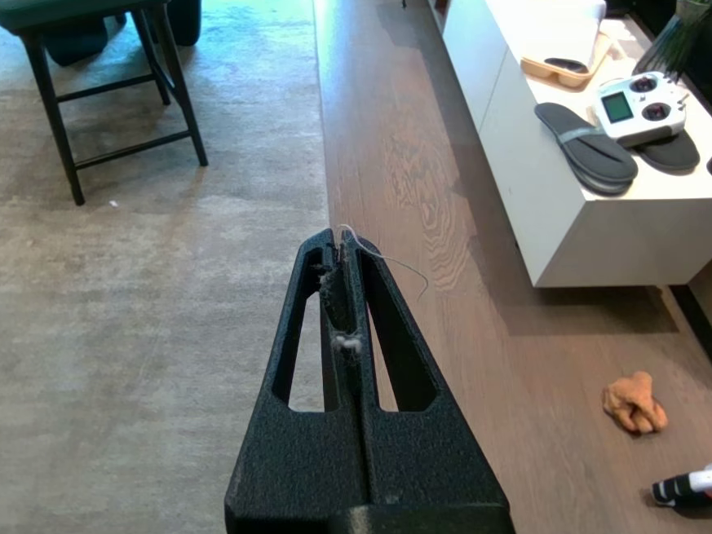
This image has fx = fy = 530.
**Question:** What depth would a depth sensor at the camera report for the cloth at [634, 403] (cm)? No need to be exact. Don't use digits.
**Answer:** one hundred twenty-two centimetres

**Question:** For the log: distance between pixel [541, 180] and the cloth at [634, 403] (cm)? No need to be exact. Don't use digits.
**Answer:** fifty-three centimetres

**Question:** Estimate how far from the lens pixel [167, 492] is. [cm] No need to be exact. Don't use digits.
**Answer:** one hundred five centimetres

